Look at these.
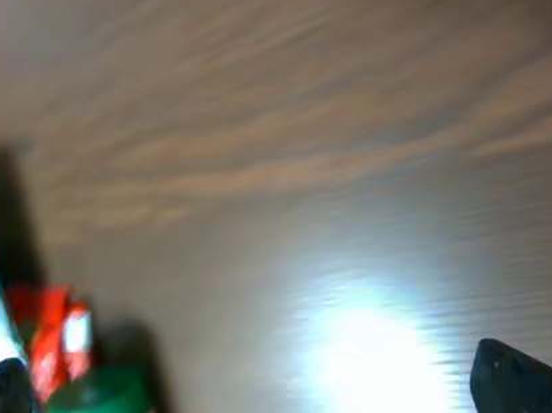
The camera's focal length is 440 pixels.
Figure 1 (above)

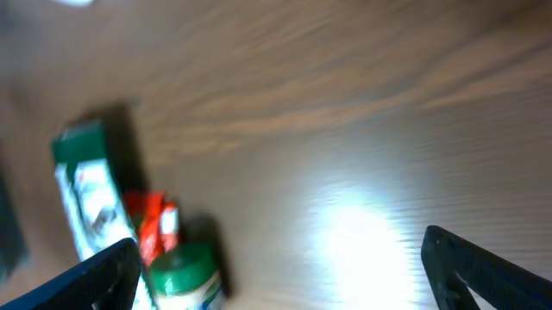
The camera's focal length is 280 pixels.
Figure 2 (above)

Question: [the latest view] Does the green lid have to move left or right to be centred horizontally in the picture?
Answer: right

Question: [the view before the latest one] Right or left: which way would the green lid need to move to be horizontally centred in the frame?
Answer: right

